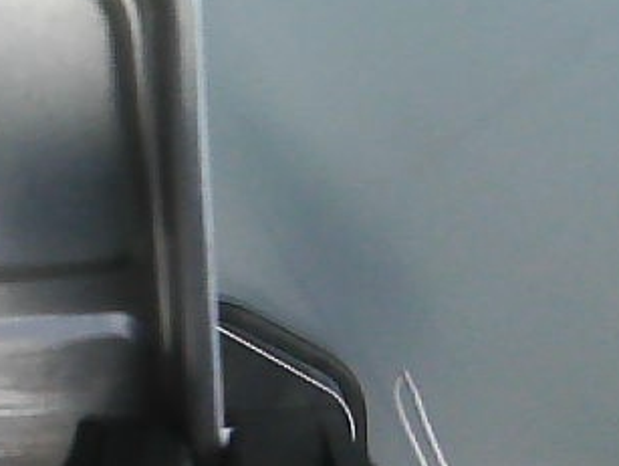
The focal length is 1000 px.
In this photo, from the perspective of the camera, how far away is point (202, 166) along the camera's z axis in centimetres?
11.3

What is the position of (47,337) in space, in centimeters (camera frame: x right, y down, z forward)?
(-3.1, 1.3, 11.8)

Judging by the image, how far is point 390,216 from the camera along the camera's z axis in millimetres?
1030

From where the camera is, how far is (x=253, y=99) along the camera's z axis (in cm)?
99.8

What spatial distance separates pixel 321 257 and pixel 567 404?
0.300m

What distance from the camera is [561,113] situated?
3.367ft

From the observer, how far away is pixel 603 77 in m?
1.027

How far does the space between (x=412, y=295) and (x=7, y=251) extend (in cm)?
93.9

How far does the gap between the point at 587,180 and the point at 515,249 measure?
99 millimetres

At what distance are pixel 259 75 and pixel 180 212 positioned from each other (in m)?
0.895

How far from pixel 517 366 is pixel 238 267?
1.002ft

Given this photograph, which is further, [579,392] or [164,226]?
[579,392]

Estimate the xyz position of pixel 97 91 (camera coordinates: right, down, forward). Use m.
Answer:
(-0.024, -0.016, 0.113)

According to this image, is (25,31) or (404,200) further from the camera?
(404,200)

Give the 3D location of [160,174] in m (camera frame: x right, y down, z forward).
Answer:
(-0.018, -0.007, 0.116)

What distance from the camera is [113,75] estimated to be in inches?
4.42

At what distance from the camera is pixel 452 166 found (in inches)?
40.27

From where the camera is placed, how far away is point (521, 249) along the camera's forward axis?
1043 mm

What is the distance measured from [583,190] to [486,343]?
18.2cm

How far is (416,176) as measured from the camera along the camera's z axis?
102.2cm

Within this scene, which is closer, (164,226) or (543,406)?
(164,226)
